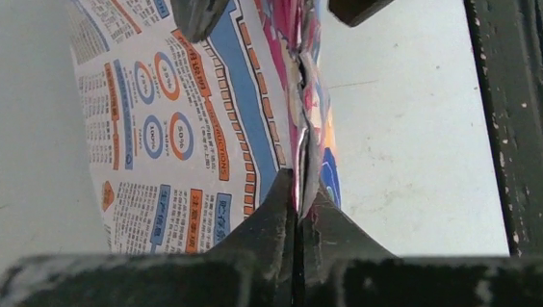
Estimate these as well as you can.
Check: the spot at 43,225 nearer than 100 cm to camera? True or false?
true
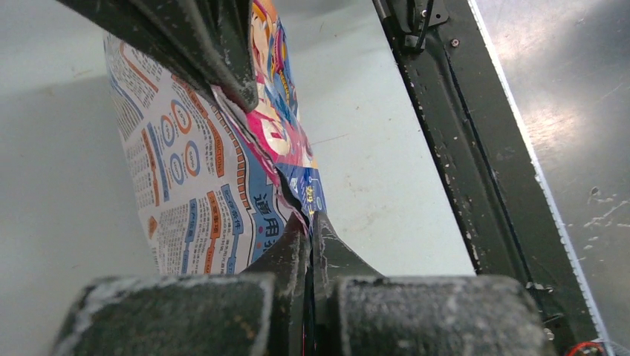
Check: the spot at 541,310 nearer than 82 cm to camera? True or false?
true
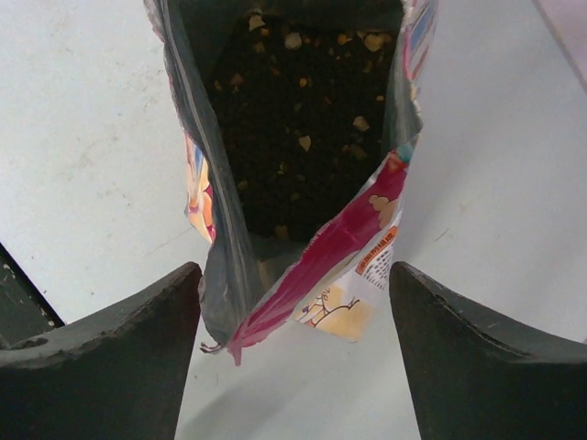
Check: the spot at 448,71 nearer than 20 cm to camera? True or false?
false
